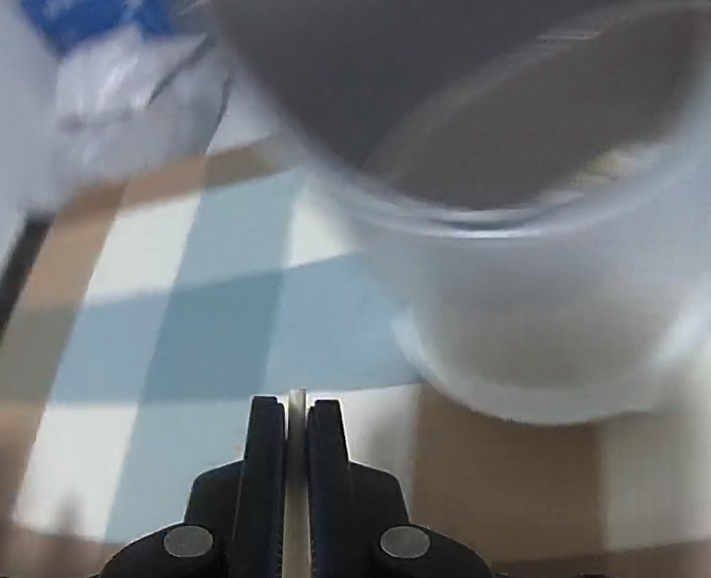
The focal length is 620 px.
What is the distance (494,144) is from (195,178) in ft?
0.84

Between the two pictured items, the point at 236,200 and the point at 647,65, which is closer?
the point at 647,65

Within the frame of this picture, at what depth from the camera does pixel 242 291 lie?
276mm

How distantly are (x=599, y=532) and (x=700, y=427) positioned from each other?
0.04 metres

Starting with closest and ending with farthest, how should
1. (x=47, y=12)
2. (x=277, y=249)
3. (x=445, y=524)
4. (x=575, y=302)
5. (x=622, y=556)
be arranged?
(x=575, y=302), (x=622, y=556), (x=445, y=524), (x=277, y=249), (x=47, y=12)

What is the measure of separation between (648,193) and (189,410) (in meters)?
0.20

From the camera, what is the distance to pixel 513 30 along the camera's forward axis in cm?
14.2

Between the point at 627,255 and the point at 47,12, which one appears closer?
the point at 627,255

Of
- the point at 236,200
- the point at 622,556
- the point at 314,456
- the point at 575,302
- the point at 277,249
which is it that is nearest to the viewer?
the point at 314,456

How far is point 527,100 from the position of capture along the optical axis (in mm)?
116

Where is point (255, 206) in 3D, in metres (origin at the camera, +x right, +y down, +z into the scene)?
(-0.050, -0.041, 0.306)

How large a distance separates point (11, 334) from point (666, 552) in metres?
0.34

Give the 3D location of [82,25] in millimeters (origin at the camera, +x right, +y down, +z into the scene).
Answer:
(-583, -568, 1158)

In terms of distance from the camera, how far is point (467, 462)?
0.632ft

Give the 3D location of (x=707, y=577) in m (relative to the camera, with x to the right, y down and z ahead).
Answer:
(0.100, 0.081, 0.140)

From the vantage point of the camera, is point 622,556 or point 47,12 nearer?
point 622,556

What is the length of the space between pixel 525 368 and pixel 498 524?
2.16 inches

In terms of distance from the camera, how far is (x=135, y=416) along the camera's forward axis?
0.26 metres

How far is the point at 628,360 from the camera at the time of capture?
156mm

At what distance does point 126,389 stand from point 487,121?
0.21 metres

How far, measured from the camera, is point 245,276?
0.924 ft

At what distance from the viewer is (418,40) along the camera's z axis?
0.14m

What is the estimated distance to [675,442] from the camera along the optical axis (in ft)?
0.55
